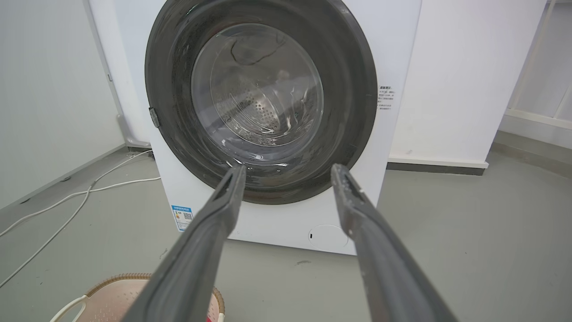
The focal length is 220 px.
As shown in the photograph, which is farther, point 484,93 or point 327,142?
point 484,93

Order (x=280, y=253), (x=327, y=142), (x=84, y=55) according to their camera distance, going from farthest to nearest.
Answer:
(x=84, y=55) > (x=280, y=253) > (x=327, y=142)

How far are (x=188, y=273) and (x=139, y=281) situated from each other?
545 millimetres

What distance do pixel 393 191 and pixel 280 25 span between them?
34.14 inches

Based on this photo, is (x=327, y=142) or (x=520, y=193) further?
(x=520, y=193)

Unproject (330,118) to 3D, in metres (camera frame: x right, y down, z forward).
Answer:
(0.092, -0.082, 0.439)

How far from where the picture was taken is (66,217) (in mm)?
864

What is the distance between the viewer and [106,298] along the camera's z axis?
453 millimetres

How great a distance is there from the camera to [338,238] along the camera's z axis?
633 millimetres

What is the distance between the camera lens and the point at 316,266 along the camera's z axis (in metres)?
0.660

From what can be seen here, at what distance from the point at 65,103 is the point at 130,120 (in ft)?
1.089

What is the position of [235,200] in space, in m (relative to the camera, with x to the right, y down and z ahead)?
(-0.021, 0.017, 0.093)

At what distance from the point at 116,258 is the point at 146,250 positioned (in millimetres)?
88

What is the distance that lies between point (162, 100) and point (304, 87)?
318mm

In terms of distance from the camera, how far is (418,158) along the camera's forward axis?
3.495ft

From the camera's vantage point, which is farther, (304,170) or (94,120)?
(94,120)

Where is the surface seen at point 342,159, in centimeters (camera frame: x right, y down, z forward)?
(12.3, 0.1, 45.7)

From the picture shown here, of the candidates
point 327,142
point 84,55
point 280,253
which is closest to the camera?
point 327,142

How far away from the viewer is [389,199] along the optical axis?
0.931 m

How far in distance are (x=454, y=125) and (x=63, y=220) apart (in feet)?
5.593

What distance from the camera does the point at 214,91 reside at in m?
0.504

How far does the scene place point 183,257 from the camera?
6.7 cm

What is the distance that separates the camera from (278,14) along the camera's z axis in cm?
37.4
